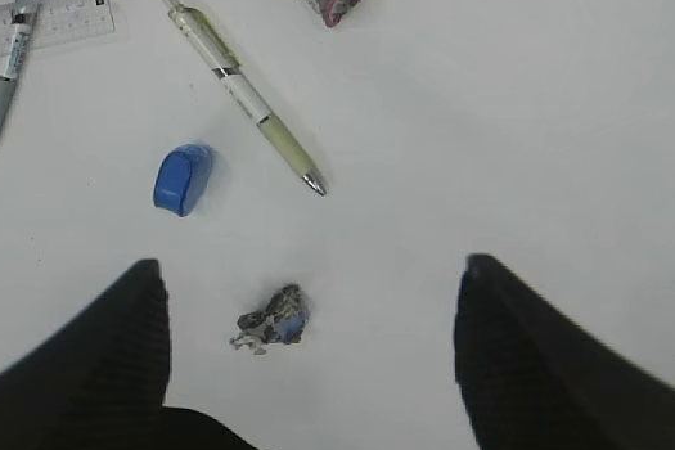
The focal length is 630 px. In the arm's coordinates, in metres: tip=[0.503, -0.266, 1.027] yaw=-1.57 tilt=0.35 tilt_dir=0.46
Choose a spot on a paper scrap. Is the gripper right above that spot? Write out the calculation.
Paper scrap: at (275, 322)
Going straight down, the gripper lands at: (368, 140)
Offset right in the picture ≈ -0.048 m
Offset up in the picture ≈ -0.096 m
Picture right, in the arm's axes = (cos(yaw), sin(yaw)) = (cos(-1.57), sin(-1.57)) = (0.001, -1.000)
Picture up, in the arm's axes = (-sin(yaw), cos(yaw)) = (1.000, 0.001)
Move = offset right * picture right + offset up * picture up = -0.048 * (0.001, -1.000) + (-0.096) * (1.000, 0.001) = (-0.096, 0.048) m
Goal = tip + move = (0.503, -0.266) + (-0.096, 0.048) = (0.407, -0.218) m
Distance to move = sqrt((-0.096)^2 + 0.048^2) = 0.107 m
Lined up (within 0.02 m)? 0.107 >= 0.02, so no
